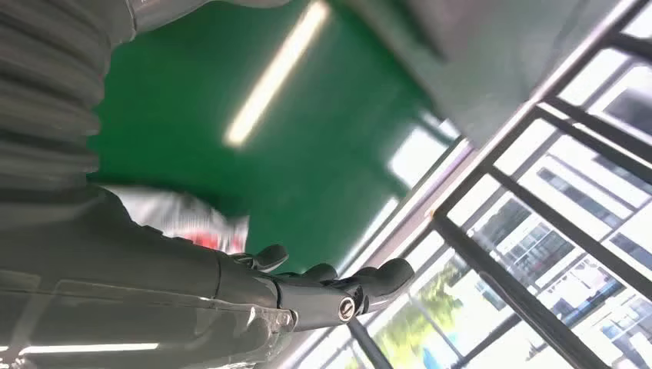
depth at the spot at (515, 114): 37.8 cm
